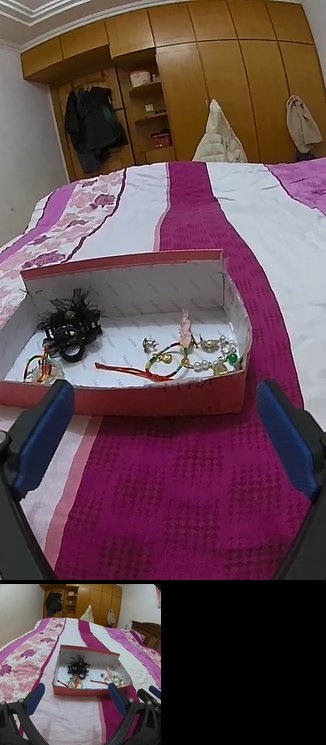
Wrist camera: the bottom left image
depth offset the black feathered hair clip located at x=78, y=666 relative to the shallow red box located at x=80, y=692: 7.9 cm.
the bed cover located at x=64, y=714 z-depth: 16.4 cm.
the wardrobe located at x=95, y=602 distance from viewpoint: 187.5 cm.
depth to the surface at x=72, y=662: 28.8 cm.
